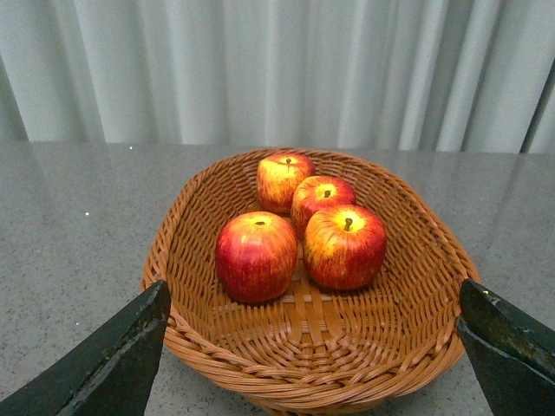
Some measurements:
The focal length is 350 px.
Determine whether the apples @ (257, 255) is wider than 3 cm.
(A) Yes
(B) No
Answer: (A) Yes
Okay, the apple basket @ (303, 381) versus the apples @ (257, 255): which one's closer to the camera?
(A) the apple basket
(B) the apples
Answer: (A) the apple basket
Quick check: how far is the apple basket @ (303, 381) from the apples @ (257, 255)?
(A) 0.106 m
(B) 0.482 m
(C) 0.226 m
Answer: (A) 0.106 m
